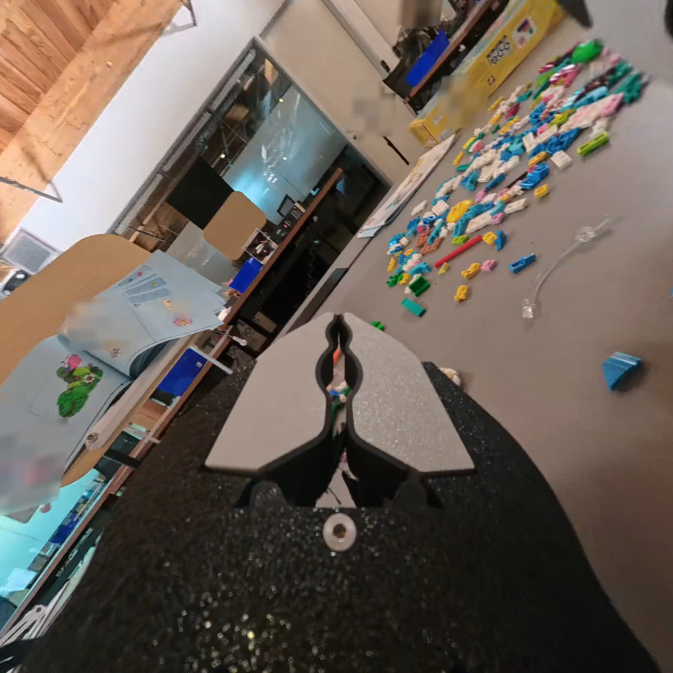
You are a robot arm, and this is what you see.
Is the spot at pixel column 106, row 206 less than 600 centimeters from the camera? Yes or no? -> Yes.
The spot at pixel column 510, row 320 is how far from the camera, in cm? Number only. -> 16.9
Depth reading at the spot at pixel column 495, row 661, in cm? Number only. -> 3.7
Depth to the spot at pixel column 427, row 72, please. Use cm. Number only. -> 214.6
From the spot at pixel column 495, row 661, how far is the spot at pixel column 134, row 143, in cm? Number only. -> 443.3
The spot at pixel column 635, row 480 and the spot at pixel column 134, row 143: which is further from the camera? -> spot at pixel column 134, row 143
